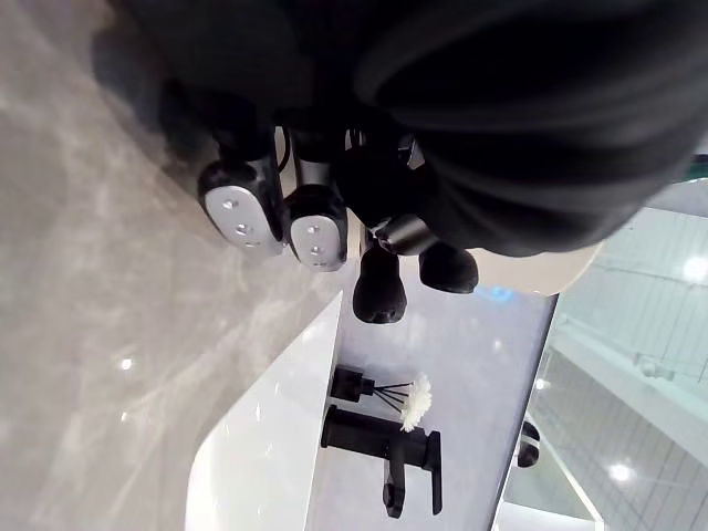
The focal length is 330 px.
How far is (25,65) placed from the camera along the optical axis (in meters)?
0.060

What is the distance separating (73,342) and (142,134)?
5.1cm

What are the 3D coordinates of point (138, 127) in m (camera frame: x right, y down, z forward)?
(-0.053, -0.035, 0.078)

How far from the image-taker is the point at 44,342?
0.072 meters

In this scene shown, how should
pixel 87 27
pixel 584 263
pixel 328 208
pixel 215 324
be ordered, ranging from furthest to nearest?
pixel 584 263 → pixel 215 324 → pixel 328 208 → pixel 87 27

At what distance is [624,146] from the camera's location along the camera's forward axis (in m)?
0.057

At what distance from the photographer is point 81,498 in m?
0.086

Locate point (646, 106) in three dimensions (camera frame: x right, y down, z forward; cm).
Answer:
(4.3, -2.6, 5.1)

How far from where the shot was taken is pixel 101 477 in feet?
0.291

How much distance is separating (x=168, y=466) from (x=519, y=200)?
0.444ft

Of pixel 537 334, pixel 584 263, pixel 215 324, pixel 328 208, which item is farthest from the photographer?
pixel 537 334

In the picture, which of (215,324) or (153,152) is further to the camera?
(215,324)

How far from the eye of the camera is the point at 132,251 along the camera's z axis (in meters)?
0.090

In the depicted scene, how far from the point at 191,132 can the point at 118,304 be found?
5.0cm

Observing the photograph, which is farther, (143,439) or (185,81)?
(143,439)

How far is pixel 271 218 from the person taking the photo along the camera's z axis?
0.098 m

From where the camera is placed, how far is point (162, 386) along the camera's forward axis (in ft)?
0.343

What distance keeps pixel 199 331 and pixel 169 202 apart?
2.12 inches

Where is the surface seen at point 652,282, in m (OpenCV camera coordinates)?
(0.545, 0.009, 0.638)

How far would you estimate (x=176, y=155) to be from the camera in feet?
0.293

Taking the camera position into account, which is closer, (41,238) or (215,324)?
(41,238)

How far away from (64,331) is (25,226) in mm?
25

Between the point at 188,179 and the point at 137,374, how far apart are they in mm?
56
